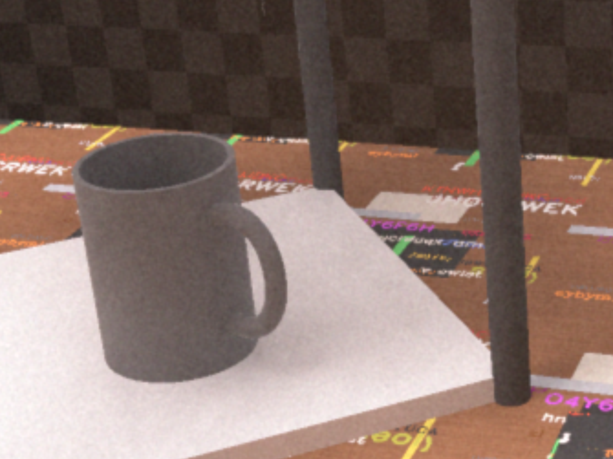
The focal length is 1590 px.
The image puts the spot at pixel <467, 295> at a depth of 31in.
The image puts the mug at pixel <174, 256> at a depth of 27in.
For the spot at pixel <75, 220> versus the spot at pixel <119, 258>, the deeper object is the spot at pixel <75, 220>.
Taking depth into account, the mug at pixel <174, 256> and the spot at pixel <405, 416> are 5in apart.
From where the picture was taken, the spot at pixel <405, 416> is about 27in away.
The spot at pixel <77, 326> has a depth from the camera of 31in.
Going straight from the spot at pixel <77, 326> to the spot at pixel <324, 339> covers 5in.
